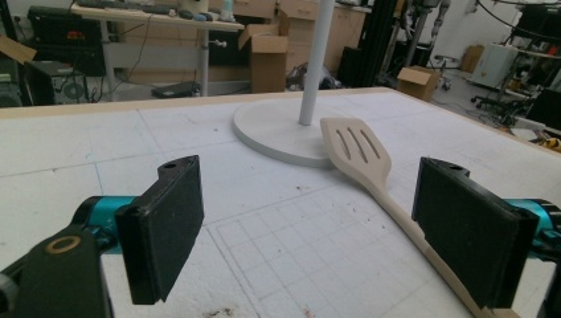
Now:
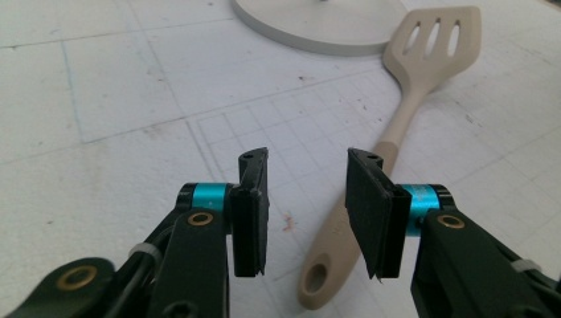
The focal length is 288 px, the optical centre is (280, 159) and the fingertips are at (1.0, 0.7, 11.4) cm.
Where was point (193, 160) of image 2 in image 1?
[217, 263]
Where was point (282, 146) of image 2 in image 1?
[291, 246]
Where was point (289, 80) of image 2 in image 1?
[288, 189]
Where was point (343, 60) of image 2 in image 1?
[329, 171]
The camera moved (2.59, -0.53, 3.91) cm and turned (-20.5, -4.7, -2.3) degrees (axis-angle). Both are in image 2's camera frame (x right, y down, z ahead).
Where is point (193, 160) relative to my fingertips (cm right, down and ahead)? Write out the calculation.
In image 1: (217, 263)
Lens distortion: small
Corrected for the turn = (217, 263) rotated by (20.5, 4.7, 2.3) degrees = (243, 153)
Shift in x = 243 - 193 = 50 px
Pixels from centre = 243 - 280 = -37 px
Depth = (focal length × move right - pixels from centre × move ahead) / shift = (288 × 2.59 - (-37) × 3.91) / 50 = (745.92 - (-144.67)) / 50 = 890.59 / 50 = 17.8 cm
Right of the camera = (x - centre x) × depth / focal length = (193 - 280) × 17.8 / 288 = -5.4 cm
Down from the camera = (y - centre y) × depth / focal length = (160 - 159) × 17.8 / 288 = 0.1 cm
Offset = (right, down, depth) - fingertips = (-5.4, 0.1, 17.8) - (1.0, 0.7, 11.4) = (-6.4, -0.6, 6.4) cm
Between the fingers? no
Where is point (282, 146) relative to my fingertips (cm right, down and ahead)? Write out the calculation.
In image 1: (291, 246)
Lens distortion: small
Corrected for the turn = (291, 246) rotated by (20.5, 4.7, 2.3) degrees = (313, 141)
Shift in x = 313 - 282 = 31 px
Pixels from centre = 313 - 280 = 33 px
Depth = (focal length × move right - pixels from centre × move ahead) / shift = (288 × 2.59 - 33 × 3.91) / 31 = (745.92 - 129.03) / 31 = 616.89 / 31 = 19.9 cm
Right of the camera = (x - centre x) × depth / focal length = (282 - 280) × 19.9 / 288 = 0.1 cm
Down from the camera = (y - centre y) × depth / focal length = (146 - 159) × 19.9 / 288 = -0.9 cm
Offset = (right, down, depth) - fingertips = (0.1, -0.9, 19.9) - (1.0, 0.7, 11.4) = (-0.9, -1.6, 8.5) cm
Between the fingers? no
